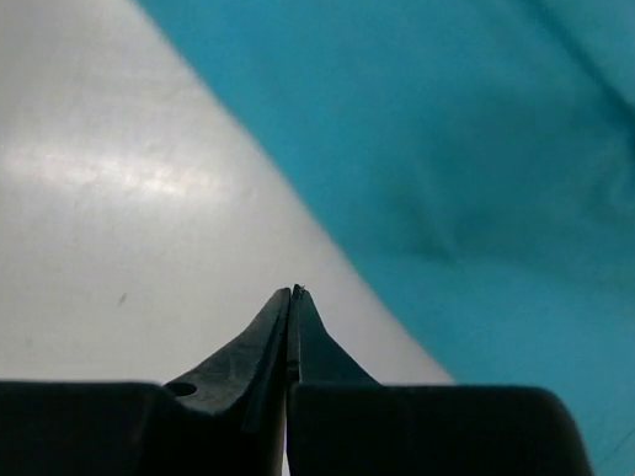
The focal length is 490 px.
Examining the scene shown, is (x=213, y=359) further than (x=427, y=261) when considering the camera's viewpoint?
No

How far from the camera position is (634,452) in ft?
0.91

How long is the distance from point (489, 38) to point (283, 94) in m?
0.09

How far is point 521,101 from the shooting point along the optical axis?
20.5 centimetres

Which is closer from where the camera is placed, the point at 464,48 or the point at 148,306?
the point at 464,48

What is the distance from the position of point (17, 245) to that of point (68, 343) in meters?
0.06

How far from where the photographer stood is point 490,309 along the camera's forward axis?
242 mm

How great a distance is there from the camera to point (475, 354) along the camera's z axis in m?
0.25

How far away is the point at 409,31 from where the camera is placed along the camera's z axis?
7.64 inches

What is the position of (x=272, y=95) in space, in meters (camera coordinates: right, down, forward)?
(-0.019, -0.059, 0.202)

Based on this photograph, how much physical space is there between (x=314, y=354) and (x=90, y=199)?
0.17m

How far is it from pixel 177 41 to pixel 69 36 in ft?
0.15

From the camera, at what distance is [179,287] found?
23.5cm

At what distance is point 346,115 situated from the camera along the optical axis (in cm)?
20.6

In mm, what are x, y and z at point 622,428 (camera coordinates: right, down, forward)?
(170, 107, 270)

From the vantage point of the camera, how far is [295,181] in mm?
216

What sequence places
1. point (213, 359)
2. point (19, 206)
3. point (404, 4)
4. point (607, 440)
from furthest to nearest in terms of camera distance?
point (607, 440), point (19, 206), point (404, 4), point (213, 359)

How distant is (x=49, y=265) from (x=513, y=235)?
0.22m

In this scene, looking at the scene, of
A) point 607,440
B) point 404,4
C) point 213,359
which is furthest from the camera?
point 607,440

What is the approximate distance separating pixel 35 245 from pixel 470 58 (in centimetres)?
21.3

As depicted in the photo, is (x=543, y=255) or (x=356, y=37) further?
(x=543, y=255)

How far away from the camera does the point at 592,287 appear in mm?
236

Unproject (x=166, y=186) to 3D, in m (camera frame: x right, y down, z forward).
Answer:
(-0.068, -0.023, 0.217)
